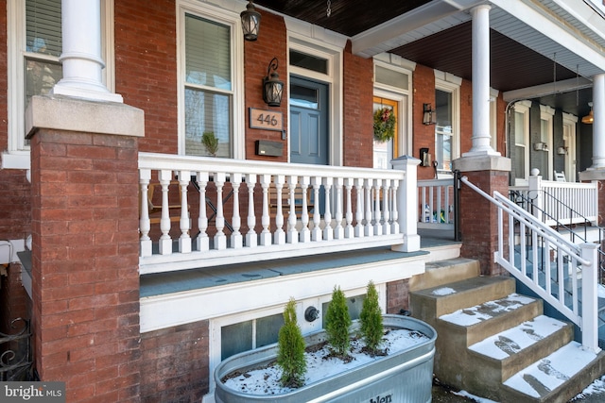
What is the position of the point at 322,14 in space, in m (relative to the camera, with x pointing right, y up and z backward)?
(0.27, 2.53, -5.22)

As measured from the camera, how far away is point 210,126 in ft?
15.8

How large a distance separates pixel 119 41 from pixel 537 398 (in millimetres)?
4996

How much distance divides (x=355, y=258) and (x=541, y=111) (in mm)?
9139

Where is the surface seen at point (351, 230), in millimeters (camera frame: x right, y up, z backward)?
(464, -279, -3684)

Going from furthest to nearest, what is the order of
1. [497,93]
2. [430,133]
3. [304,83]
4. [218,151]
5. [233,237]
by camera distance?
[497,93], [430,133], [304,83], [218,151], [233,237]

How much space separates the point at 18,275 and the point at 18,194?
0.73 m

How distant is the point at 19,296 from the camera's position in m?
3.47

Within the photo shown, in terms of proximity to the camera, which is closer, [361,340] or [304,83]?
[361,340]

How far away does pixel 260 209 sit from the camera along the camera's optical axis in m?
5.10

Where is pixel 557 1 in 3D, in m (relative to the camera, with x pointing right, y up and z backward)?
(3.45, 2.71, -5.23)

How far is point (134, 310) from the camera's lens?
2.32 meters

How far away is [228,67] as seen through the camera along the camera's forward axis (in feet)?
16.2

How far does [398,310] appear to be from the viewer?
3848 millimetres

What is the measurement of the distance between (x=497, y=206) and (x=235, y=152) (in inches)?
125

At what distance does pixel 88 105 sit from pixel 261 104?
3.12 meters

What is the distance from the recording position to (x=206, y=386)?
105 inches

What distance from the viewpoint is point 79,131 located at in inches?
84.7

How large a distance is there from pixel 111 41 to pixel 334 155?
3.29 meters

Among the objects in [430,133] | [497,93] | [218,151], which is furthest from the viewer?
[497,93]

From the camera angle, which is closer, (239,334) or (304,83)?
(239,334)

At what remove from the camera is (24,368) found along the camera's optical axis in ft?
7.98

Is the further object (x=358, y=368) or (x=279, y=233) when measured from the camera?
(x=279, y=233)
